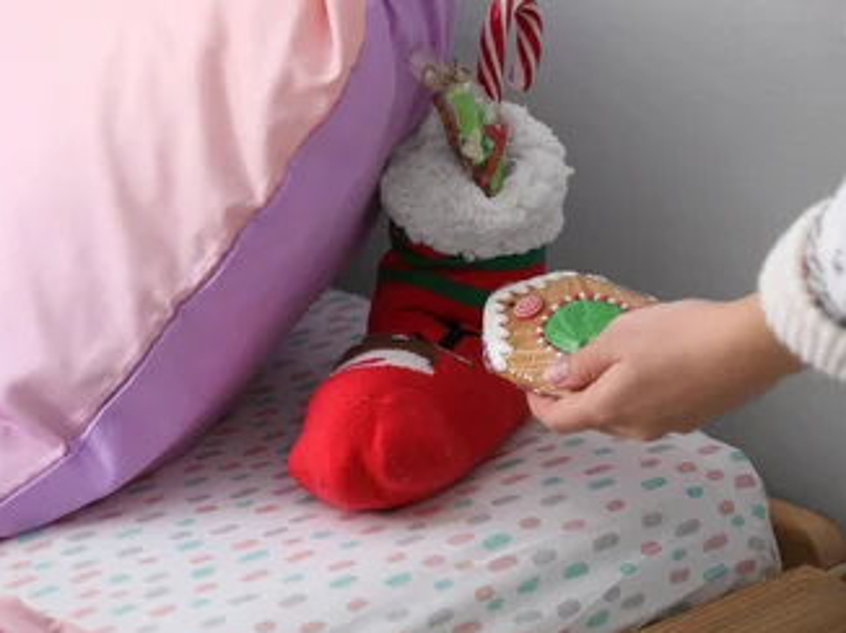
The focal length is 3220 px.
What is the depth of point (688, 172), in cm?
193.9
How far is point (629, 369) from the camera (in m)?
1.583
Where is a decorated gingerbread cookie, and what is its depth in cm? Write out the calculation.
Pixel: (548, 322)
Opposite edges: (486, 354), (634, 291)
Size in the image = sqrt((634 - 486)^2 + (354 - 291)^2) = 161 px
True size: about 8.8 cm
Depth = focal length * true size / size in the image = 3220 * 8.8 / 161 = 176.0 cm
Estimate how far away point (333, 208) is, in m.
1.793
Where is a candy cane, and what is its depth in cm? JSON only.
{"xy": [509, 42], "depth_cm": 189.3}
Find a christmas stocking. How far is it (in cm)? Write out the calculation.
Pixel: (437, 312)
Opposite edges: (364, 509), (535, 47)
Size in the image = sqrt((535 - 364)^2 + (509 - 47)^2) = 493 px
True size: about 28.0 cm
Depth = focal length * true size / size in the image = 3220 * 28.0 / 493 = 182.9 cm
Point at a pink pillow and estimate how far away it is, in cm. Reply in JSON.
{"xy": [73, 131], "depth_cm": 181.5}
